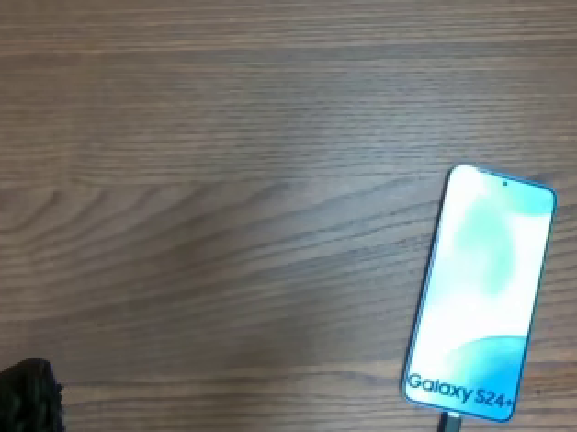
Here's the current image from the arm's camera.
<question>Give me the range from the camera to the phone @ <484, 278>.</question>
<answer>39.4 cm.</answer>
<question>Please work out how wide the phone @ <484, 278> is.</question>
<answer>7.4 cm.</answer>
